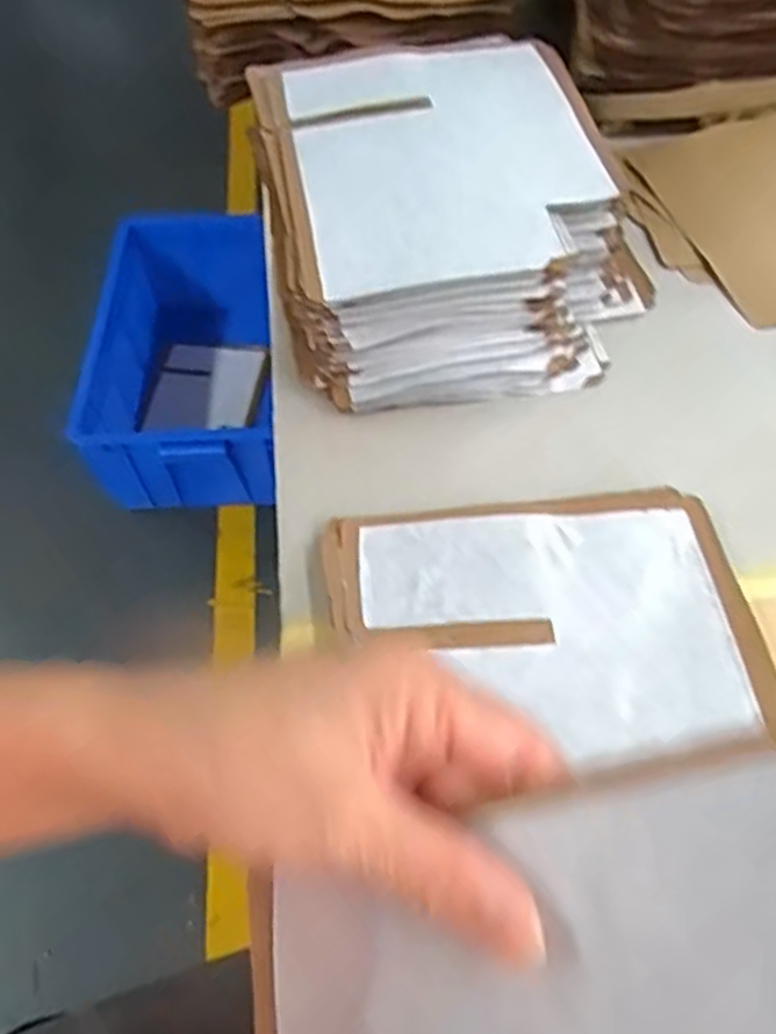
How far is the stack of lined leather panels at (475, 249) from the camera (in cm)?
52.2
